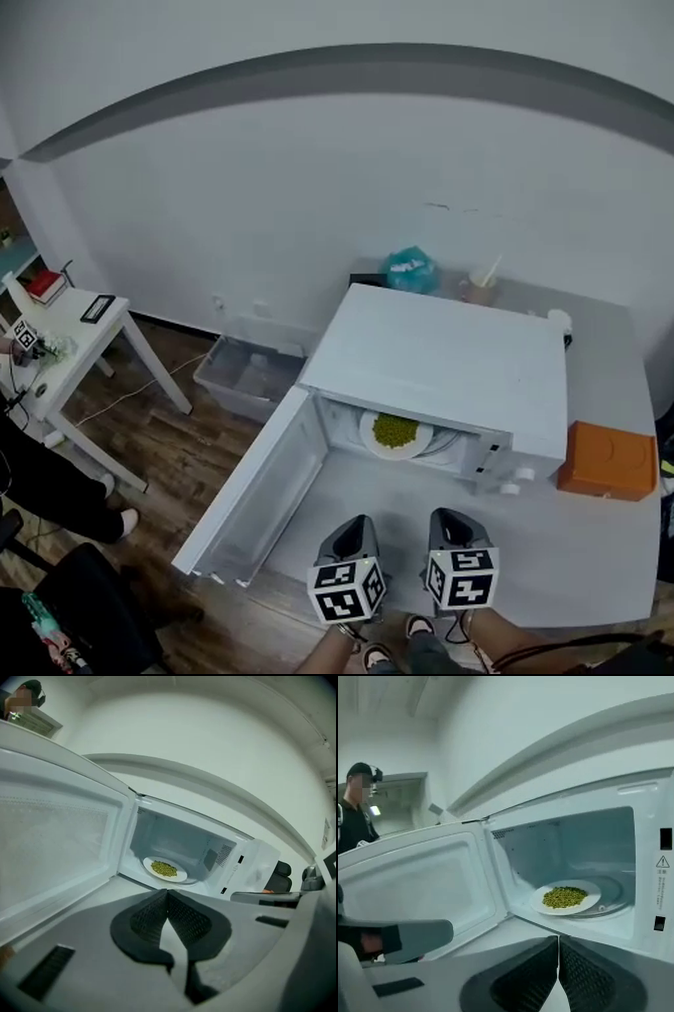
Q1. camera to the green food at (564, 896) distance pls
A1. Around 288 mm.

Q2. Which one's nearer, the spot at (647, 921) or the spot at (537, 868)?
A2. The spot at (647, 921).

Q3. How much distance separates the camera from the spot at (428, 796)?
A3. Around 2485 mm.

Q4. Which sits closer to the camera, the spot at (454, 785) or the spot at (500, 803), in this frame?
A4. The spot at (500, 803).

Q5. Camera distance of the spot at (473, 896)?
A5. Around 336 mm.

